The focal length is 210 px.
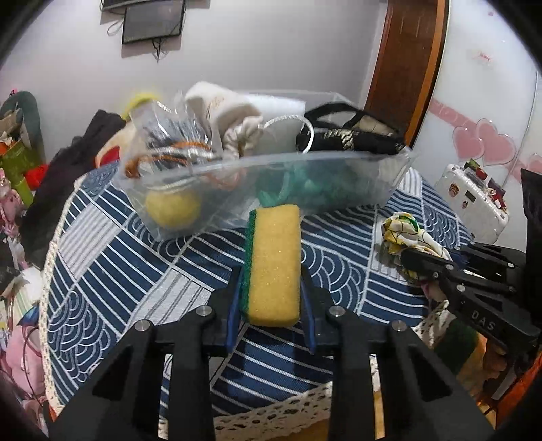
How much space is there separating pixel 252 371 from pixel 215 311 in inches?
2.55

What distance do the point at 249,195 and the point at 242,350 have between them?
4.26 inches

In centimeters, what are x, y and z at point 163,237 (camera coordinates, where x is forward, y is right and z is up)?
(15.9, -9.2, -1.6)

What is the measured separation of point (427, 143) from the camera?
3.163 feet

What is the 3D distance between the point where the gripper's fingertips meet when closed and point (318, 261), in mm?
52

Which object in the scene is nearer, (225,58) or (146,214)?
(146,214)

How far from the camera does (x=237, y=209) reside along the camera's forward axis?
16.1 cm

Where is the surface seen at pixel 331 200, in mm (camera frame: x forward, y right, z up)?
(188, 56, 17)

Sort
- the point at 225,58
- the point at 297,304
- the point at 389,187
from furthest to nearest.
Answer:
the point at 225,58
the point at 389,187
the point at 297,304

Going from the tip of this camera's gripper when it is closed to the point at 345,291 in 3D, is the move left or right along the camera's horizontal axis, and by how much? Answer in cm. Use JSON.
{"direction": "right", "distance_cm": 5.8}

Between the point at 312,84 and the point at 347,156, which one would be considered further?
the point at 312,84

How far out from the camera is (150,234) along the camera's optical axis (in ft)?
0.536

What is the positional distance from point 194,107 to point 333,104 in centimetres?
13.1

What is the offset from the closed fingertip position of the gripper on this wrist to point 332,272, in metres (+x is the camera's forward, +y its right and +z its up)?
(0.029, 0.049, -0.008)

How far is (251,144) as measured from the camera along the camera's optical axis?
172mm

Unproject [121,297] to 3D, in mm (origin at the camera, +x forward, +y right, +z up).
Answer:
(121, -115, -60)

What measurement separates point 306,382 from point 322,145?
0.574ft

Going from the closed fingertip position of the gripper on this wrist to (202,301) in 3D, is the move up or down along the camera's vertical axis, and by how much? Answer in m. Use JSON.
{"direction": "down", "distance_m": 0.023}

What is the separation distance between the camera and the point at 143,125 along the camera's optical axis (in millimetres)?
139

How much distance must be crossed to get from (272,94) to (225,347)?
0.275 meters

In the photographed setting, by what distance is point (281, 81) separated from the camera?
1452 millimetres

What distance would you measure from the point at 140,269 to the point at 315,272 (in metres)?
0.142

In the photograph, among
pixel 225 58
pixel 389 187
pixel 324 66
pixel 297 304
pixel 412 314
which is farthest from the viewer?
pixel 324 66

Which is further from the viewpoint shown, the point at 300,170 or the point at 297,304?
the point at 300,170

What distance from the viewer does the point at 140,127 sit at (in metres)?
0.141

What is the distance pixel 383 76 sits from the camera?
1.527 metres

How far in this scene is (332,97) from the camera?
0.259 m
